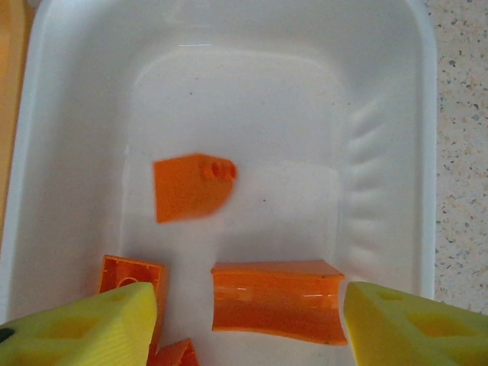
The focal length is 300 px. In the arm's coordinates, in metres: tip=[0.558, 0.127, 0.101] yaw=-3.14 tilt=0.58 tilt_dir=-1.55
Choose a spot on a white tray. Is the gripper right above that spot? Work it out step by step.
White tray: at (310, 91)
Going straight down, the gripper lands at: (250, 267)
Offset right in the picture: about 0.037 m
Offset up in the picture: about 0.101 m
Picture right, in the arm's axes = (cos(yaw), sin(yaw)) = (cos(-3.14), sin(-3.14)) = (-1.000, -0.002)
Picture up, in the arm's axes = (-sin(yaw), cos(yaw)) = (0.002, -1.000)
Move = offset right * picture right + offset up * picture up = 0.037 * (-1.000, -0.002) + 0.101 * (0.002, -1.000) = (-0.037, -0.101) m
New position = tip + move = (0.558, 0.127) + (-0.037, -0.101) = (0.521, 0.026) m
Distance to move = sqrt((-0.037)^2 + (-0.101)^2) = 0.108 m
Lined up (within 0.02 m)? 0.108 >= 0.02, so no
